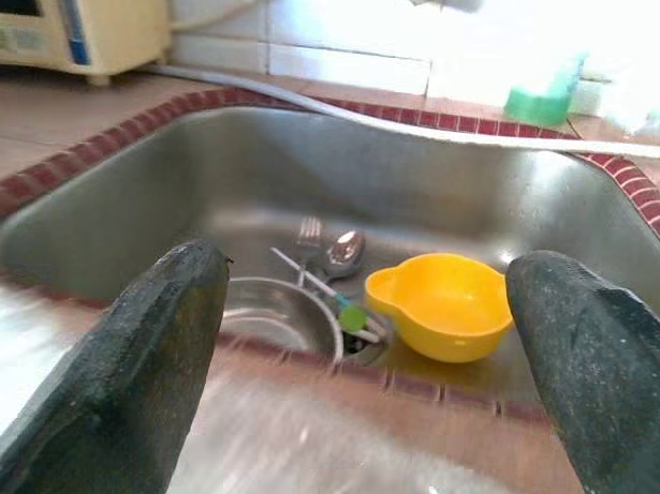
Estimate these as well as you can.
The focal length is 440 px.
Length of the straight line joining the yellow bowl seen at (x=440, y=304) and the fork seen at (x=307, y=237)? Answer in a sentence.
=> The yellow bowl seen at (x=440, y=304) and the fork seen at (x=307, y=237) are 16.8 cm apart.
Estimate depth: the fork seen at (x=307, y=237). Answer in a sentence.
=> The camera sees the fork seen at (x=307, y=237) at a depth of 49.1 cm.
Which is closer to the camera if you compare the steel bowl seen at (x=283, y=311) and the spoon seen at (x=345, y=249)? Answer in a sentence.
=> Comparing the steel bowl seen at (x=283, y=311) and the spoon seen at (x=345, y=249), the smaller distance from the camera belongs to the steel bowl.
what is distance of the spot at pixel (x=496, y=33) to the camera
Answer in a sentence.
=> The z-distance from the camera to the spot at pixel (x=496, y=33) is 45.7 cm.
